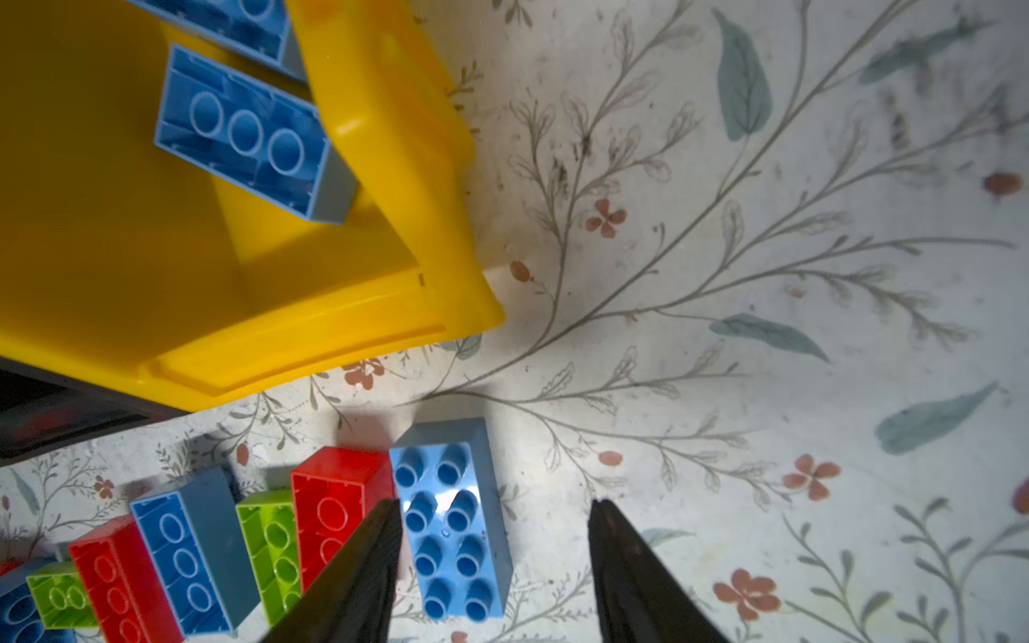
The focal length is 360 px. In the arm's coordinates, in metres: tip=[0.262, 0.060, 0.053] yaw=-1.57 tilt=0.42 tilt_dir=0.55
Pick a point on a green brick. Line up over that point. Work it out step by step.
Green brick: pixel (266, 510)
Spot straight below the gripper: (527, 443)
Gap right in the image ≈ -0.117 m
Gap up in the image ≈ -0.039 m
Image right, in the arm's axes = (cos(yaw), sin(yaw)) = (cos(-1.57), sin(-1.57)) = (0.001, -1.000)
Image up, in the arm's axes = (-sin(yaw), cos(yaw)) = (1.000, 0.001)
Move = gap right × image right + gap up × image up = -0.117 × (0.001, -1.000) + (-0.039) × (1.000, 0.001) = (-0.039, 0.117) m
New position = tip + move = (0.262, 0.060) + (-0.039, 0.117) = (0.223, 0.177) m
Distance to move = √((-0.039)² + 0.117²) = 0.123 m
Lined up to begin with (within 0.02 m)? 0.123 ≥ 0.02, so no
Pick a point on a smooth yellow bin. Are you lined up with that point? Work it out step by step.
Smooth yellow bin: pixel (177, 296)
Spot straight below the gripper: (527, 443)
Gap right in the image ≈ -0.117 m
Gap up in the image ≈ 0.052 m
Image right, in the arm's axes = (cos(yaw), sin(yaw)) = (cos(-1.57), sin(-1.57)) = (0.001, -1.000)
Image up, in the arm's axes = (-sin(yaw), cos(yaw)) = (1.000, 0.001)
Move = gap right × image right + gap up × image up = -0.117 × (0.001, -1.000) + 0.052 × (1.000, 0.001) = (0.052, 0.117) m
New position = tip + move = (0.262, 0.060) + (0.052, 0.117) = (0.314, 0.177) m
Distance to move = √(0.052² + 0.117²) = 0.128 m
Lined up (within 0.02 m)? 0.128 ≥ 0.02, so no
